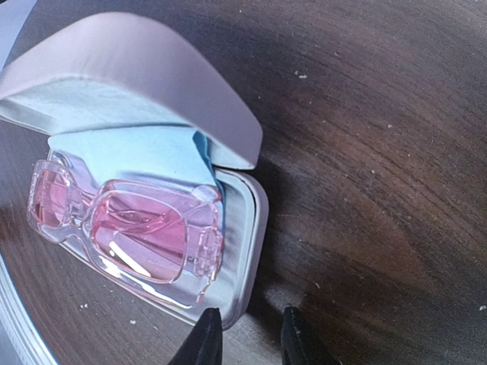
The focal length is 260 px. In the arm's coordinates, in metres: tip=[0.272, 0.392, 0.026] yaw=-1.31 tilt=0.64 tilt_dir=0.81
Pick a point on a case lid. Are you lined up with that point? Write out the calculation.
Case lid: pixel (114, 70)
Spot straight below the gripper: (261, 309)
Offset right in the picture ~ 0.007 m (measured in the arm's xy plane; from this camera angle, the point appears left of the landing spot)
Offset up in the picture ~ 0.063 m
Picture right, in the arm's axes = (cos(yaw), sin(yaw)) = (cos(-1.31), sin(-1.31)) = (0.258, -0.966)
Picture up, in the arm's axes = (-sin(yaw), cos(yaw)) = (0.966, 0.258)
Move = offset right * picture right + offset up * picture up = 0.007 * (0.258, -0.966) + 0.063 * (0.966, 0.258) = (0.063, 0.009) m
Goal = tip + move = (0.272, 0.392) + (0.063, 0.009) = (0.335, 0.401) m
Distance to move = sqrt(0.063**2 + 0.009**2) = 0.064 m
Lined up (within 0.02 m)? 0.064 >= 0.02, so no
